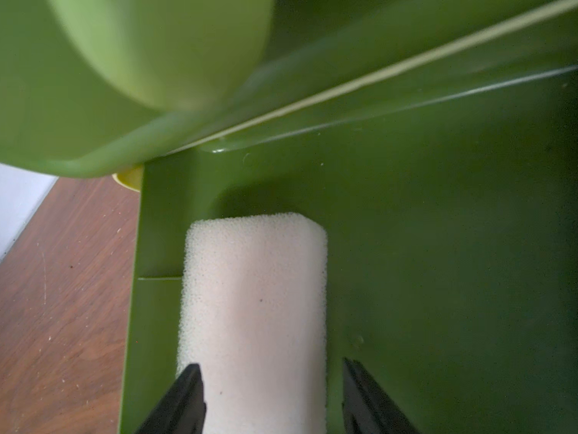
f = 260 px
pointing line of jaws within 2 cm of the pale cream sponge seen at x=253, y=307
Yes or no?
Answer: Yes.
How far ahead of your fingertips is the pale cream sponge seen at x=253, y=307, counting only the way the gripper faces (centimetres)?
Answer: About 2.6 cm.
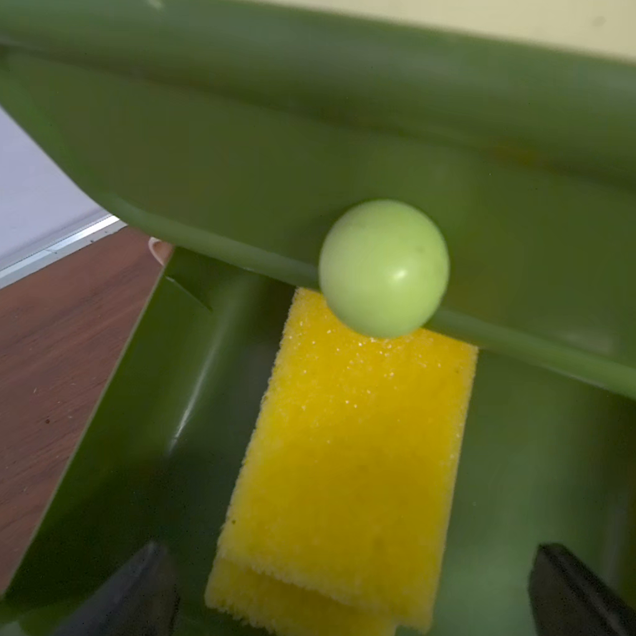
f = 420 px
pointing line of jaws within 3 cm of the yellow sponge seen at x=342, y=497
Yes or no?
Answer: Yes.
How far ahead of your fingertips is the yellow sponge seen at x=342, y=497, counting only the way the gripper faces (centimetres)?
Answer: About 2.9 cm.
